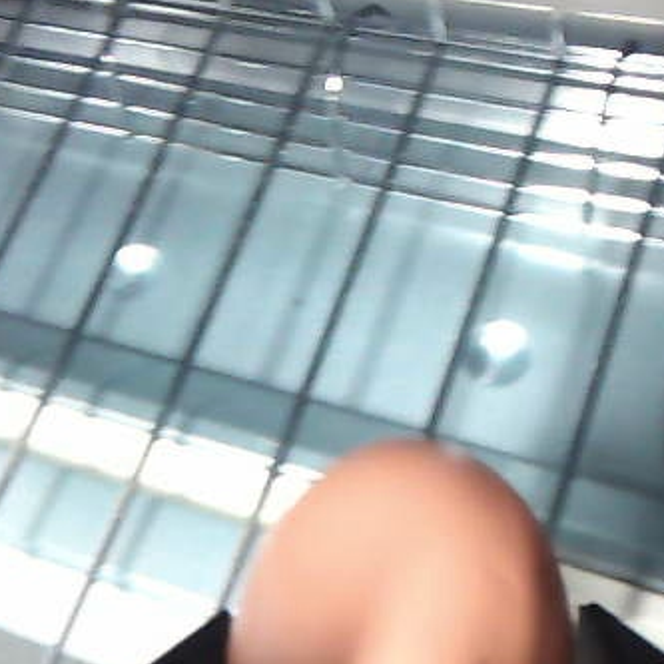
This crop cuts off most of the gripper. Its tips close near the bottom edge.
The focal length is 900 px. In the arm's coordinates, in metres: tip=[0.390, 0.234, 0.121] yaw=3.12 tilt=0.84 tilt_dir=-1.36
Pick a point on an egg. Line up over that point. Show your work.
Egg: at (401, 643)
Spot straight below the gripper: (413, 638)
Offset right in the picture ~ 0.004 m
Offset up in the picture ~ -0.006 m
Picture right, in the arm's axes = (cos(yaw), sin(yaw)) = (cos(3.12), sin(3.12)) = (-1.000, 0.022)
Picture up, in the arm's axes = (-sin(yaw), cos(yaw)) = (-0.022, -1.000)
Move = offset right * picture right + offset up * picture up = 0.004 * (-1.000, 0.022) + (-0.006) * (-0.022, -1.000) = (-0.004, 0.006) m
New position = tip + move = (0.390, 0.234) + (-0.004, 0.006) = (0.386, 0.240) m
Length of the move = sqrt((-0.004)**2 + 0.006**2) = 0.007 m
Lined up already (within 0.02 m)? 0.007 < 0.02, so yes
